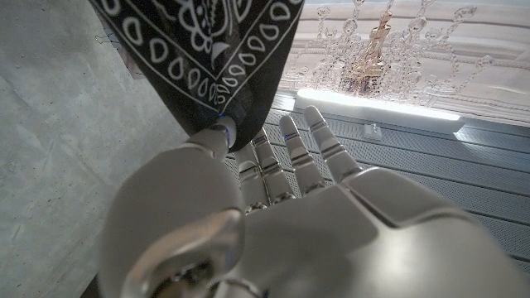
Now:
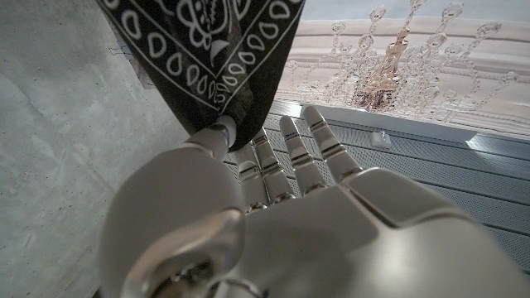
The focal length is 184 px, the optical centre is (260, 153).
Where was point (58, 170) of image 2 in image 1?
[46, 162]
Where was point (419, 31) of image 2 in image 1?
[401, 15]
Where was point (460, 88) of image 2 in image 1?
[440, 72]
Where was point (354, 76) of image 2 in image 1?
[339, 62]
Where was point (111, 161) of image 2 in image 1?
[101, 153]
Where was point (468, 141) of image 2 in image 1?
[455, 133]
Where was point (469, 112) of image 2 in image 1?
[449, 97]
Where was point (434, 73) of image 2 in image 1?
[416, 58]
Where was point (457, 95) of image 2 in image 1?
[438, 80]
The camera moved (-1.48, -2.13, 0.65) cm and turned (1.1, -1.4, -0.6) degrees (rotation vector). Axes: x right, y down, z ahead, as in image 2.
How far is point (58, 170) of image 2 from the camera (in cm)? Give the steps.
Match in image 1: (46, 162)
Lens distortion: small
Without the rotation = (46, 162) rotated by (-1.1, 1.4, 0.6) degrees = (56, 163)
Shift in y = 163 − 170 = -7 px, too small to triangulate
Estimated depth ≈ 58.5 cm
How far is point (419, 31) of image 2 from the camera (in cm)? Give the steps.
Match in image 1: (401, 15)
Lens distortion: small, but non-square pixels can throw off triangulation
Estimated depth ≈ 30.3 cm
